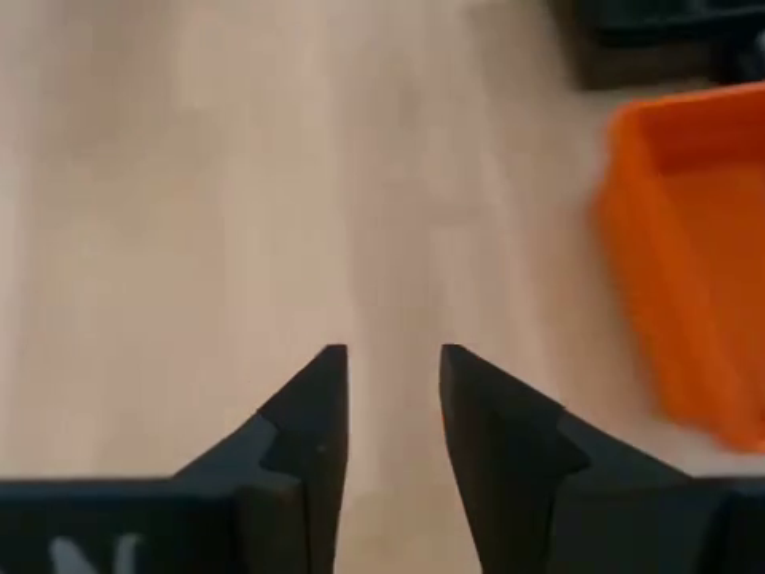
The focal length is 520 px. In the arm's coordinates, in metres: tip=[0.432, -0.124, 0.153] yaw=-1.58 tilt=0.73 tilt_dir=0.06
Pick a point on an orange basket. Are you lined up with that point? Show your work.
Orange basket: at (729, 200)
Spot straight below the gripper: (390, 444)
Error right in the picture ≈ 0.195 m
Error up in the picture ≈ 0.132 m
Picture right, in the arm's axes = (cos(yaw), sin(yaw)) = (cos(-1.58), sin(-1.58)) = (-0.009, -1.000)
Picture up, in the arm's axes = (-sin(yaw), cos(yaw)) = (1.000, -0.009)
Move = error right × picture right + error up × picture up = 0.195 × (-0.009, -1.000) + 0.132 × (1.000, -0.009) = (0.130, -0.196) m
New position = tip + move = (0.432, -0.124) + (0.130, -0.196) = (0.562, -0.320) m
Distance to move = √(0.130² + (-0.196)²) = 0.235 m
Lined up (within 0.02 m)? 0.235 ≥ 0.02, so no
